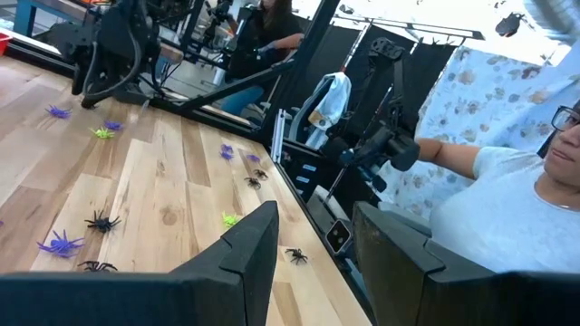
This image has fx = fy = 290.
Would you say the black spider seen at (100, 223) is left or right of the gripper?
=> left
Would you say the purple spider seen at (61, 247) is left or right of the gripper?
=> left
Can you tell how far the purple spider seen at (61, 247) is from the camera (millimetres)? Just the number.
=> 268
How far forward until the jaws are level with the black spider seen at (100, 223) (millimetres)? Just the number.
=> 177
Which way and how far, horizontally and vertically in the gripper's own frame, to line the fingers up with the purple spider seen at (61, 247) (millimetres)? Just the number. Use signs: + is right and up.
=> (-224, -107)
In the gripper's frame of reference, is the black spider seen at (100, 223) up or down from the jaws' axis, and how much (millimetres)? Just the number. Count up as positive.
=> -110
